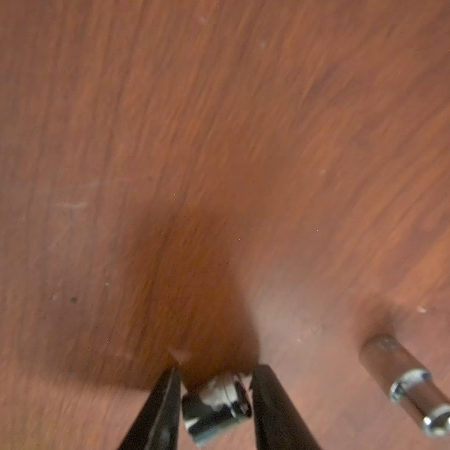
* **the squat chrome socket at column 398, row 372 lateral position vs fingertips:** Right 6.5 centimeters
